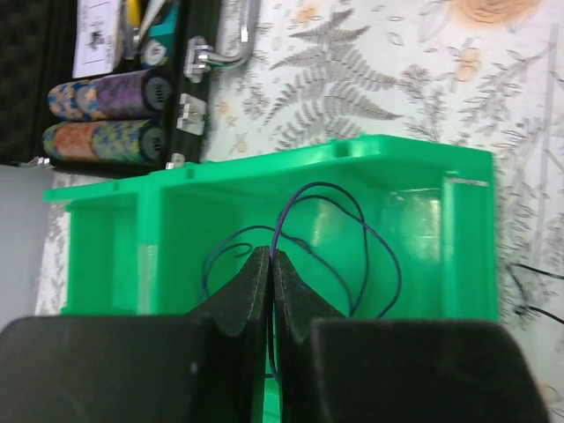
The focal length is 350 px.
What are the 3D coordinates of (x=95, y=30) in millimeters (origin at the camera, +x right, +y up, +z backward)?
(-187, 192, -355)

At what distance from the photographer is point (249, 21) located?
27.4cm

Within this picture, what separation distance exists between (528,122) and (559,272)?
77 mm

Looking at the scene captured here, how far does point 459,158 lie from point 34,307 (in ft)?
1.709

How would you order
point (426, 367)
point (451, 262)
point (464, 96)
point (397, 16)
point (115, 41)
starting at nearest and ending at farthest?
point (426, 367)
point (451, 262)
point (464, 96)
point (397, 16)
point (115, 41)

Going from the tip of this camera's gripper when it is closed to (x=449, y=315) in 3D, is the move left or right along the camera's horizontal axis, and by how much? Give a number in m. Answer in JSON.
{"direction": "right", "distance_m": 0.078}

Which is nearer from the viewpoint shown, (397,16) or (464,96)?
(464,96)

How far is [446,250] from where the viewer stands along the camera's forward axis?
154 mm

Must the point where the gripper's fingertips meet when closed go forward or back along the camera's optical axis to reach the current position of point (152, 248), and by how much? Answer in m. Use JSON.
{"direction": "forward", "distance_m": 0.056}

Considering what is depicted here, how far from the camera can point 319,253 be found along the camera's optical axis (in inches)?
9.12

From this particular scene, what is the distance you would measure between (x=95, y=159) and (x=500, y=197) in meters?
0.325

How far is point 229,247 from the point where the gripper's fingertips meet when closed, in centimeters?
11.1

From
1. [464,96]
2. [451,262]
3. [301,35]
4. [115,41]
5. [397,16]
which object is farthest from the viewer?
[115,41]

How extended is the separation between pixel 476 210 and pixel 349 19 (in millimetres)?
159

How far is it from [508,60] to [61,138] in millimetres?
374

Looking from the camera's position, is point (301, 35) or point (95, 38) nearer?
point (301, 35)

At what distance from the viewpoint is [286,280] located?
10.3cm

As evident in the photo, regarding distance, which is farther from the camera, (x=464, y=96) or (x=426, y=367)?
(x=464, y=96)

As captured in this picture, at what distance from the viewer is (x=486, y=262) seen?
0.154m

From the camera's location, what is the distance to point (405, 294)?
201mm

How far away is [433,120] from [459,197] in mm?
69

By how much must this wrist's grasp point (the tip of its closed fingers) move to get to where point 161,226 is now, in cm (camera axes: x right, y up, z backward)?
(-6.6, 1.1, -5.6)

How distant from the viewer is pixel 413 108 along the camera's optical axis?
20.8 cm

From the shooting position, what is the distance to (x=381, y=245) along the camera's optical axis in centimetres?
21.1

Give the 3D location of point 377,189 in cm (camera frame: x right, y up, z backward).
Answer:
(6.0, 1.5, -20.3)

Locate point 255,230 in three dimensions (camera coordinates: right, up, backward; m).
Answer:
(-0.015, -0.012, -0.259)

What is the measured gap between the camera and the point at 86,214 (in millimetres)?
334
